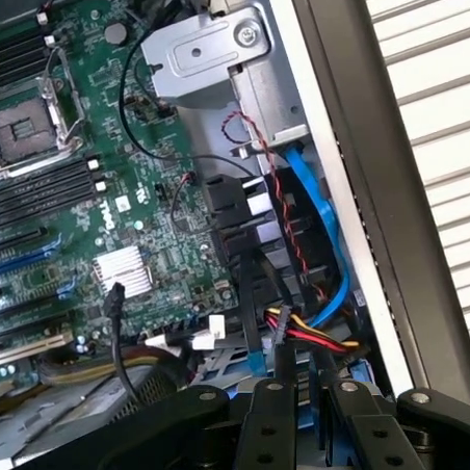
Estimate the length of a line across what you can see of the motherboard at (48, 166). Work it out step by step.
True size ≈ 30.2 cm
Endpoints: (8, 30), (101, 344)
Size in the image = √((101 - 8)² + (344 - 30)²) = 327 px
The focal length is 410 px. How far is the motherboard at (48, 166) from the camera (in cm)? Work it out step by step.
Distance = focal length · true size / size in the image = 410 · 30.2 / 327 = 37.9 cm
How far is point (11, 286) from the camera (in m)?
0.388
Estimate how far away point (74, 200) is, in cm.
37.8
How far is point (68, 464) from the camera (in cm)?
7.6
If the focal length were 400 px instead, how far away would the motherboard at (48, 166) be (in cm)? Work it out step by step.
Distance = focal length · true size / size in the image = 400 · 30.2 / 327 = 36.9 cm
